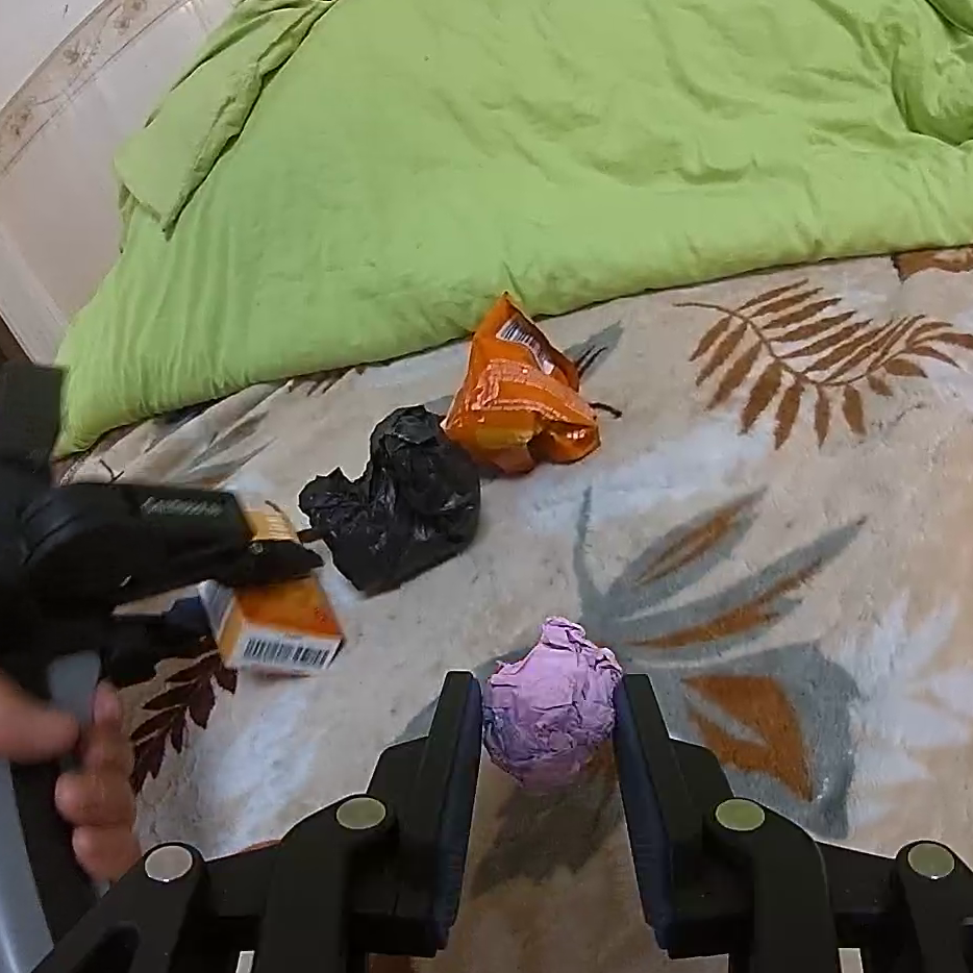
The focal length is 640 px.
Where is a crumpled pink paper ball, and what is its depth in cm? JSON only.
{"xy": [552, 716], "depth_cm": 11.7}
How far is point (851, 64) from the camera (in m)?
0.358
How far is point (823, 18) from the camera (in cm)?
35.1
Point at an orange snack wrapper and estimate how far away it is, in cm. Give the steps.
Location: (515, 405)
Edges: (469, 357), (568, 463)
Size in pixels = √((568 − 469)² + (463 − 357)²) = 145 px
Real size ≈ 6.5 cm
Distance from the camera = focal length × real size / size in pixels = 640 × 6.5 / 145 = 28.7 cm
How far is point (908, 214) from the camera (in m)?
0.313
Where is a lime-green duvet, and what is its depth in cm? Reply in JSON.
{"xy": [605, 98], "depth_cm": 39.7}
